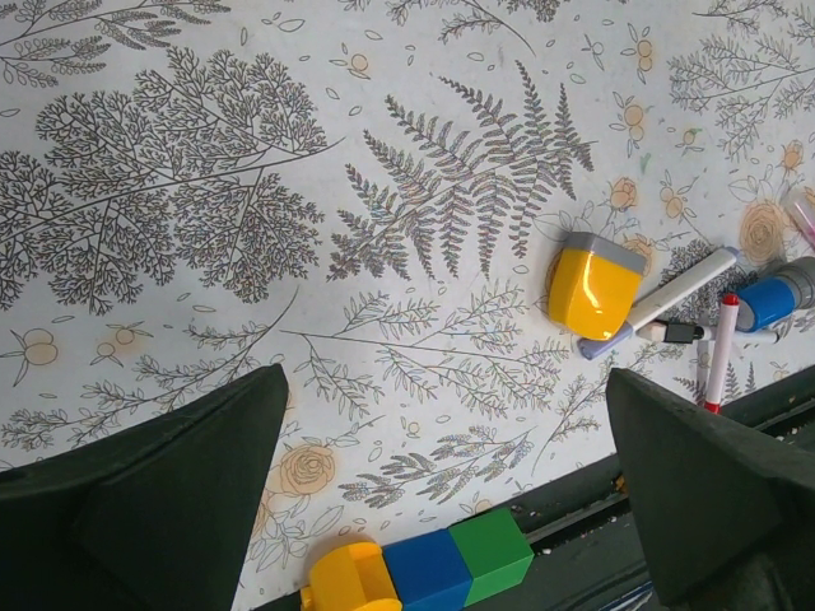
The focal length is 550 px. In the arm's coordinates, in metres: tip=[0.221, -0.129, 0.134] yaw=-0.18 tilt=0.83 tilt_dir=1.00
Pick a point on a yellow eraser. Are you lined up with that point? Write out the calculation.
Yellow eraser: at (601, 267)
Where the gripper would land if it went straight down: (348, 320)
Gap right in the image ≈ 0.128 m
Gap up in the image ≈ 0.024 m
Image right, in the arm's axes = (cos(yaw), sin(yaw)) = (cos(-0.18), sin(-0.18)) = (0.984, -0.179)
Image up, in the arm's axes = (-sin(yaw), cos(yaw)) = (0.179, 0.984)
Move = gap right × image right + gap up × image up = 0.128 × (0.984, -0.179) + 0.024 × (0.179, 0.984) = (0.130, 0.001) m
Goal = tip + move = (0.221, -0.129) + (0.130, 0.001) = (0.351, -0.128) m
Distance to move = √(0.130² + 0.001²) = 0.130 m
Lined up (within 0.02 m)? 0.130 ≥ 0.02, so no
